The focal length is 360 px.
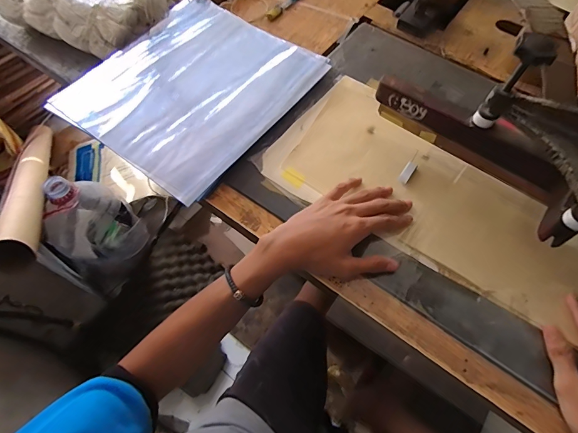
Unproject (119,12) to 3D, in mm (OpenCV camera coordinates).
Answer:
(-263, -317, 567)

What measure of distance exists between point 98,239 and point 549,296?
44.26 inches

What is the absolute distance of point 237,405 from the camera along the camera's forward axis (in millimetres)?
574

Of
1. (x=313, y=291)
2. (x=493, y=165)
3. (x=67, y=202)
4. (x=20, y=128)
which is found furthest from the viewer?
(x=20, y=128)

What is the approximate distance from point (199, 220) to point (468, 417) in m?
1.115

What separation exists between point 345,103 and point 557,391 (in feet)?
1.383

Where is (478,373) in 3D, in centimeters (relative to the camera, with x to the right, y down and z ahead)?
(19.4, 16.1, 37.2)

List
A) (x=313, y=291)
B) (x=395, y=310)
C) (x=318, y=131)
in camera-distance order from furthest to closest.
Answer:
(x=313, y=291) → (x=318, y=131) → (x=395, y=310)

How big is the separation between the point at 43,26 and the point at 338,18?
0.489 m

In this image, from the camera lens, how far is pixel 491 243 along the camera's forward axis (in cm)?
43.5

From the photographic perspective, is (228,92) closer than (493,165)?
No

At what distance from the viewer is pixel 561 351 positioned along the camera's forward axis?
363mm

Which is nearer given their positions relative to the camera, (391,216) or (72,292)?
(391,216)

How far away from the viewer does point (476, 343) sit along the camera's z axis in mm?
381

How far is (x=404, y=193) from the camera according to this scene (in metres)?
0.462

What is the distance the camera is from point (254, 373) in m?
0.609

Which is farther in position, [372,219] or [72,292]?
[72,292]

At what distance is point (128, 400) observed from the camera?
37.1 cm

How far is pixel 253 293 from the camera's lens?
397 millimetres

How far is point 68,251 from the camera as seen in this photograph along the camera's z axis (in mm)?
1204

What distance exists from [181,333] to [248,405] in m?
0.235

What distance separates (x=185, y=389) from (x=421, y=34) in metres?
1.172

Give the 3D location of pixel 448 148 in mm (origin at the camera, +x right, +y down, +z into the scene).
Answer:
(203, -87, 464)
